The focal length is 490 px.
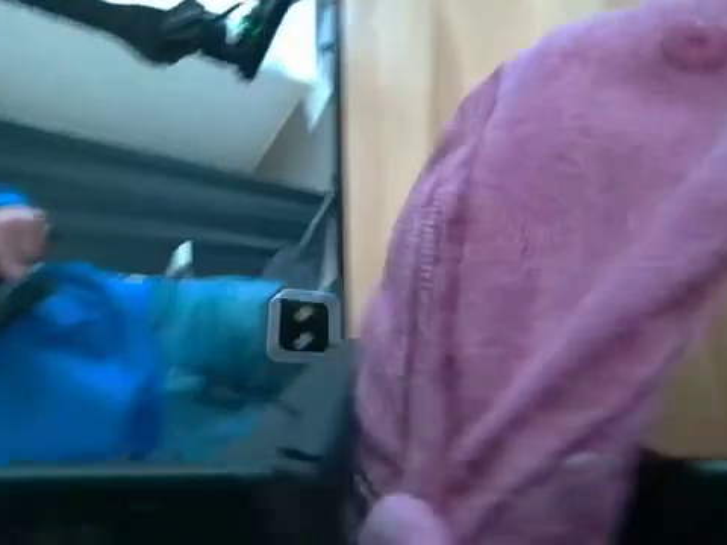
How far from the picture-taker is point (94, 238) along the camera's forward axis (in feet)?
6.639

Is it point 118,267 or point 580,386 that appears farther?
point 118,267

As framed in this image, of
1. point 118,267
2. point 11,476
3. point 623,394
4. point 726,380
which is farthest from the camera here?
point 118,267

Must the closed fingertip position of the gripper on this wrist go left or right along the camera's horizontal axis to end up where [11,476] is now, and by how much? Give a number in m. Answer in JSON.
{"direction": "left", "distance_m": 0.034}

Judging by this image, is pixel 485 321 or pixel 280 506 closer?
pixel 280 506

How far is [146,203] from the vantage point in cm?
217.4

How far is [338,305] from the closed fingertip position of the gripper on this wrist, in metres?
0.235

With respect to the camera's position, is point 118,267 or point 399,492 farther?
point 118,267

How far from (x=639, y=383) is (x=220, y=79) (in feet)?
10.164

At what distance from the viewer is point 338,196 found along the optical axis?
0.389 meters

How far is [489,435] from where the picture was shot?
72 mm

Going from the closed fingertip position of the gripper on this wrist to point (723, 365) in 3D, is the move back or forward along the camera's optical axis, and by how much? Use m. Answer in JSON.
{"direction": "forward", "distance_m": 0.029}

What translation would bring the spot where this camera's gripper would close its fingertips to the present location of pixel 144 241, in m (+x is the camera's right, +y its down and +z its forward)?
(-0.960, -0.154, 1.999)

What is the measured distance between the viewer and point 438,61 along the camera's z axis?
0.292 metres

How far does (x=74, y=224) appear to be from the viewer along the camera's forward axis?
6.593ft

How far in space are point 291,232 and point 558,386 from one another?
2.404 metres

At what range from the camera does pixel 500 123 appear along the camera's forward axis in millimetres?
88

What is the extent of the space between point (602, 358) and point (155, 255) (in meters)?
2.245

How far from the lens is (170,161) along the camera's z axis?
2295mm

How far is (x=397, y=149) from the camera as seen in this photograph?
31.9 cm

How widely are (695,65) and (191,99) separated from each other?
3113mm

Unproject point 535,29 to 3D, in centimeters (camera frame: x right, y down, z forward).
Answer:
(7.9, -11.2, 22.4)

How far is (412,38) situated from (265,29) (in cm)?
39.6

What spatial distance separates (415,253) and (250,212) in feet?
7.816

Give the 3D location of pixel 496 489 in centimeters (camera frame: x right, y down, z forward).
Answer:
(1.9, 3.1, 7.0)

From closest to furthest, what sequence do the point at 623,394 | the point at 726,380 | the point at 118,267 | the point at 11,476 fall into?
the point at 11,476 → the point at 623,394 → the point at 726,380 → the point at 118,267

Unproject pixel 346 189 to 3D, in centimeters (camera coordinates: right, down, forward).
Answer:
(-1.3, -6.3, 37.7)
